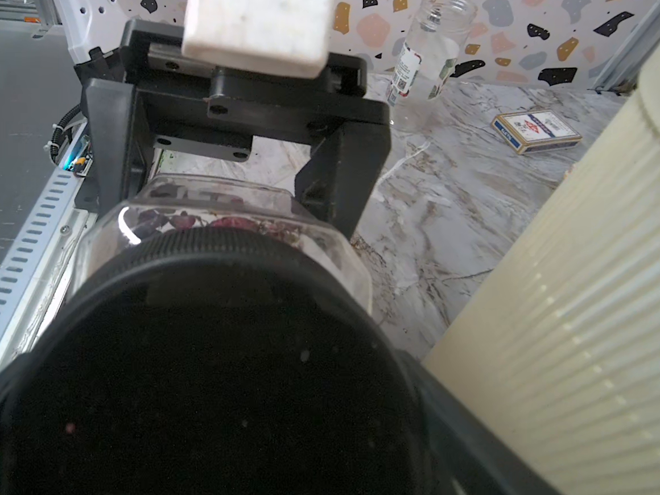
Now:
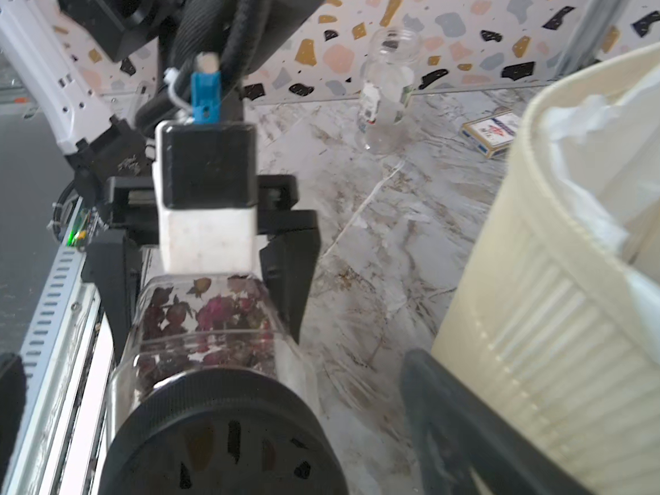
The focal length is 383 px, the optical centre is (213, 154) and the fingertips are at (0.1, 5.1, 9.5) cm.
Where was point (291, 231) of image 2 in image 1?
[354, 122]
